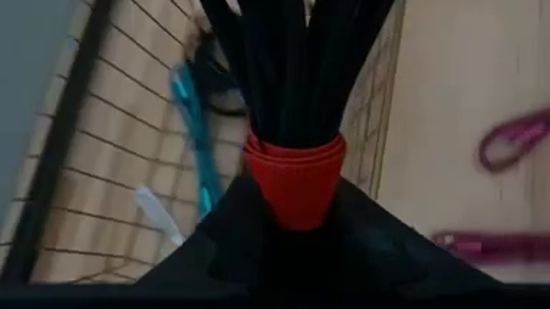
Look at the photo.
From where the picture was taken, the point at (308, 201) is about 8.9 centimetres away.
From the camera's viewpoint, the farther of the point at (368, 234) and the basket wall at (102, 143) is the basket wall at (102, 143).
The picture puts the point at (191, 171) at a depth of 40.1 centimetres.
